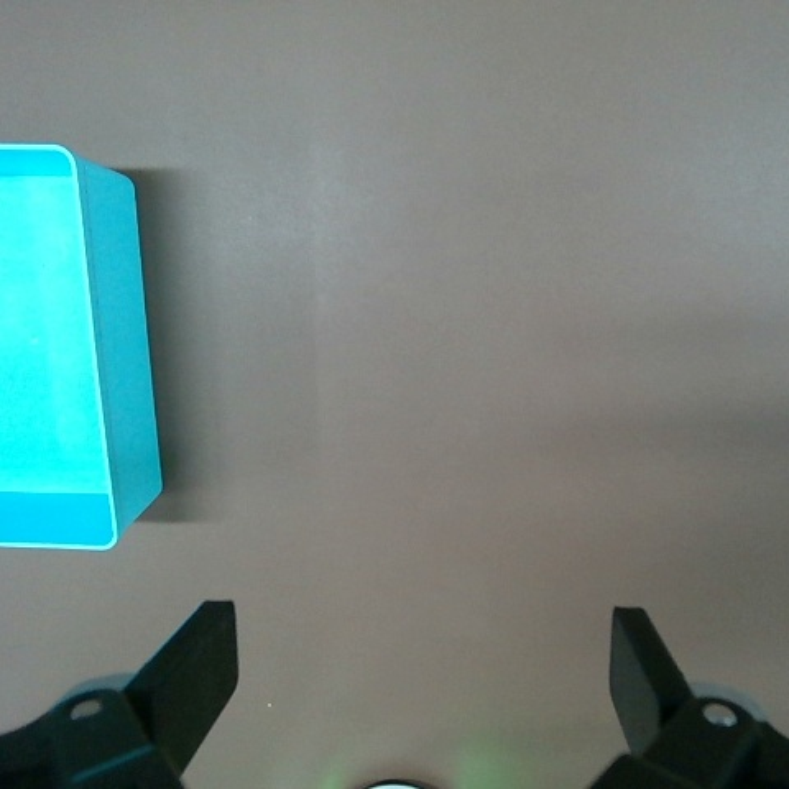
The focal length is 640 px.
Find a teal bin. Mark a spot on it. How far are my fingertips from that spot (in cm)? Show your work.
Where the fingertips would meet: pixel (425, 642), depth ~ 16.4 cm
Teal bin: pixel (45, 426), depth ~ 61.5 cm
Forward = object depth - fingertip depth = 61.5 - 16.4 = 45.1 cm
Right of the fingertips ~ -39.9 cm
Down from the fingertips ~ -3.8 cm
Total distance = sqrt(forward**2 + right**2 + down**2) = sqrt(45.1**2 + (-39.9)**2 + (-3.8)**2) = 60.3 cm
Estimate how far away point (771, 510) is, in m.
0.616
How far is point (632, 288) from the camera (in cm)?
57.4
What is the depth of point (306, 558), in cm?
63.8
